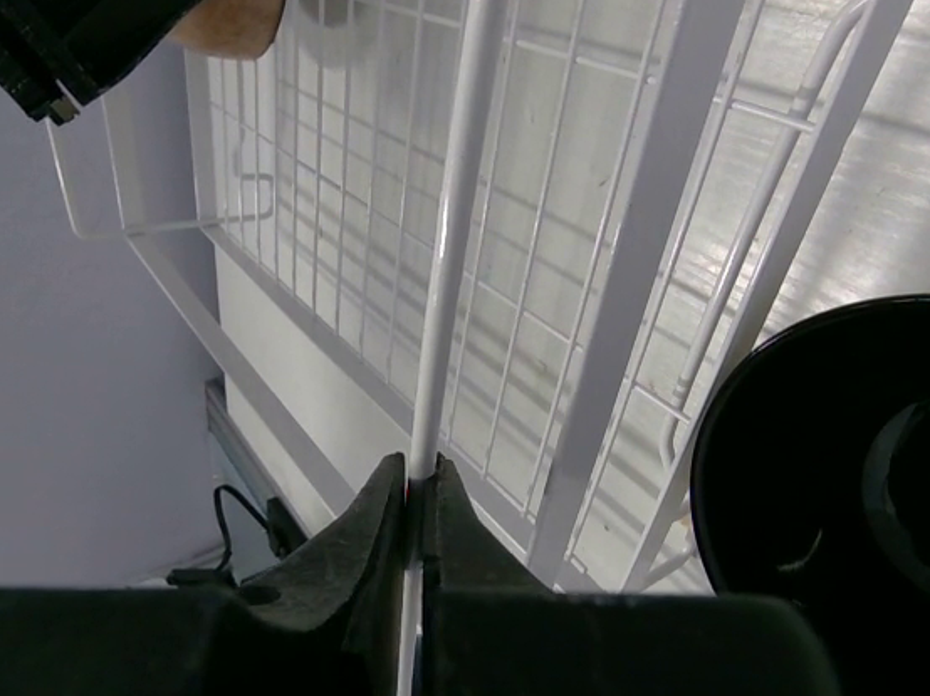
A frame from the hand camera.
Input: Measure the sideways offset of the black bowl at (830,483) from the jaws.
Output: Right 11.1 centimetres.
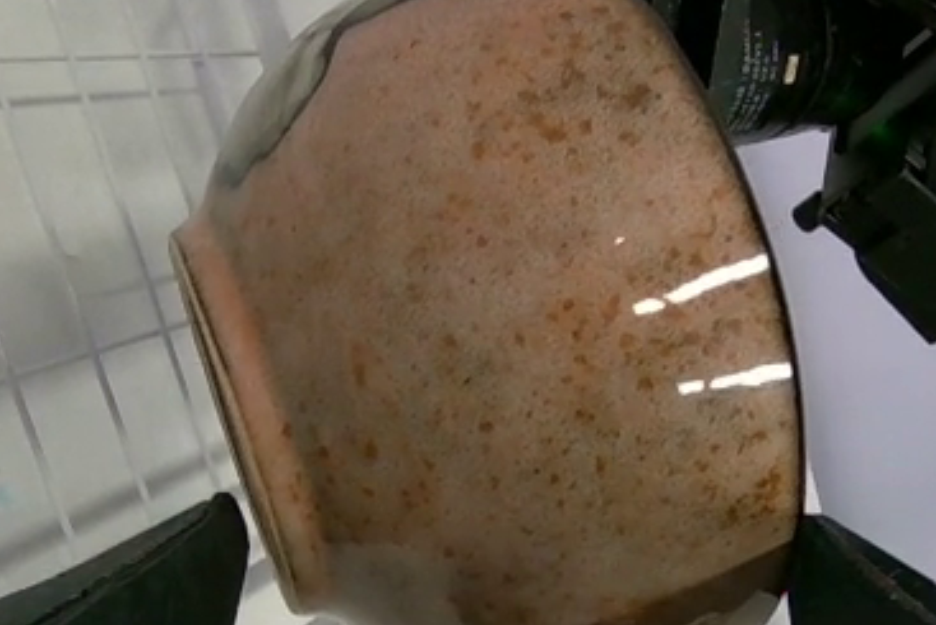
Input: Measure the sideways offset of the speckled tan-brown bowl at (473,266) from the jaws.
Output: Left 0.4 centimetres.
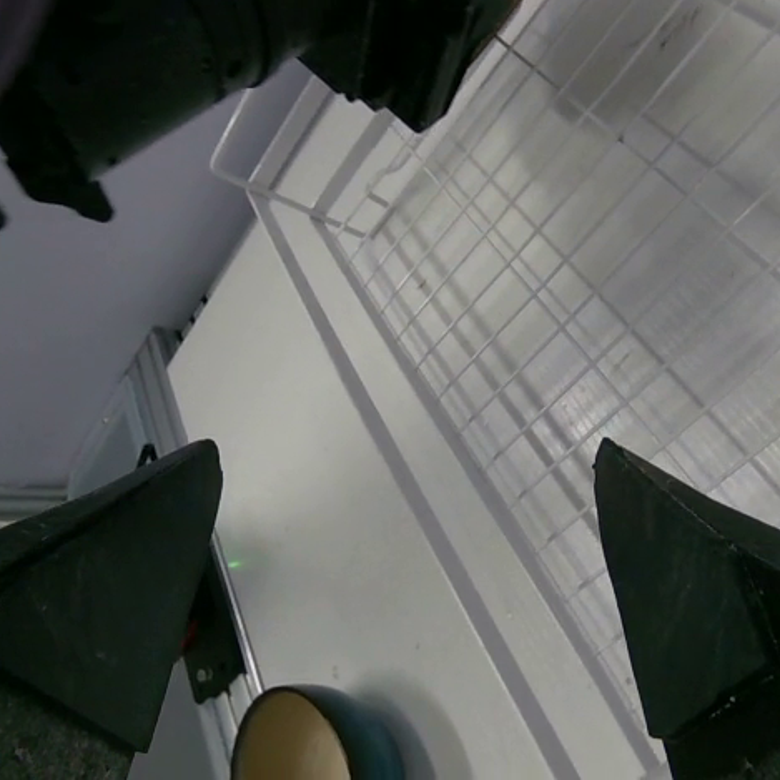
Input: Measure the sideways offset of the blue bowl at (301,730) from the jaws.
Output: Left 7.8 centimetres.
